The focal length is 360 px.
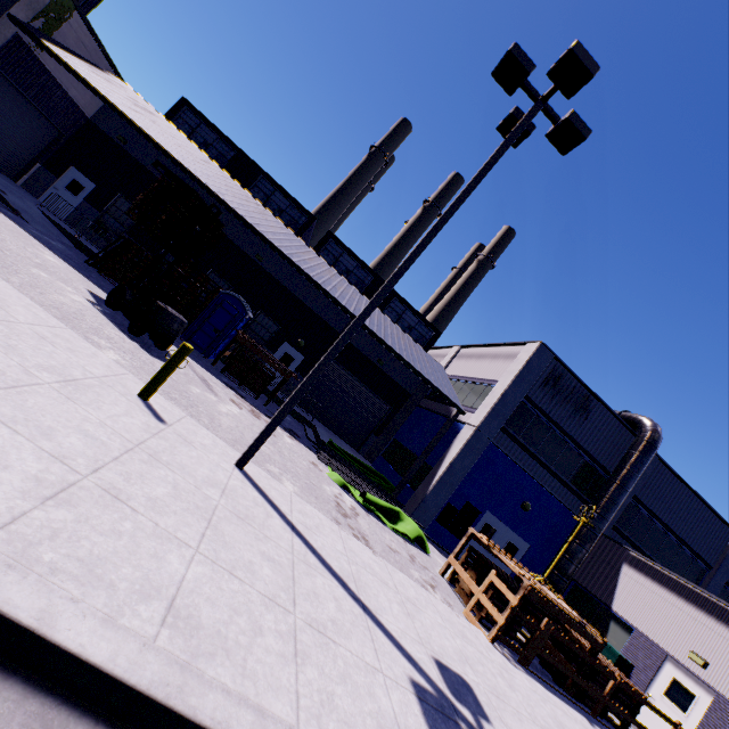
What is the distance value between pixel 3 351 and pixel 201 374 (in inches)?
308

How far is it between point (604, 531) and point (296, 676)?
1978cm

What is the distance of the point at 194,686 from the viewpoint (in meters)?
2.47

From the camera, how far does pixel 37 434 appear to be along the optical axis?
3588 millimetres

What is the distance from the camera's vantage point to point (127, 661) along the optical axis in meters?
2.30

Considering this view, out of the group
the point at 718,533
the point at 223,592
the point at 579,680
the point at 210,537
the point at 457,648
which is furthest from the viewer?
the point at 718,533

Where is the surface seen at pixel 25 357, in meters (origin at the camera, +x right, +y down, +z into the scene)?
(-4.39, -0.10, 4.73)

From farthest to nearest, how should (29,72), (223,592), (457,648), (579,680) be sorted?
(29,72) > (579,680) > (457,648) > (223,592)

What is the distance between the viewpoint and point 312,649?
371 cm

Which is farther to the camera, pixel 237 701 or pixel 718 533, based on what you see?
pixel 718 533

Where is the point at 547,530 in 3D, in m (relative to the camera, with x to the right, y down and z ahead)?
(8.71, 7.89, 17.36)

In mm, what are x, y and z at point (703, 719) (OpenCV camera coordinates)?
(10336, 10822, 11117)

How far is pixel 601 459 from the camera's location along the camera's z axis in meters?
17.9

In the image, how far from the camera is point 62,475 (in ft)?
11.0

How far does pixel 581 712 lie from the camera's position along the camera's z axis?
869 centimetres

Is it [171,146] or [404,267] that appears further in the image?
[171,146]

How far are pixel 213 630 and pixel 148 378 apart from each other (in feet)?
20.8

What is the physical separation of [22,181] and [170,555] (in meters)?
24.6

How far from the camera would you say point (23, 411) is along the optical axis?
3.74m

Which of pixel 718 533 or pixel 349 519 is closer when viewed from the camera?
pixel 349 519

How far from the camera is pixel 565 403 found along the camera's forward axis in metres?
17.4

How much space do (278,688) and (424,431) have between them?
717 inches

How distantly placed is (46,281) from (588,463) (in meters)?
21.9
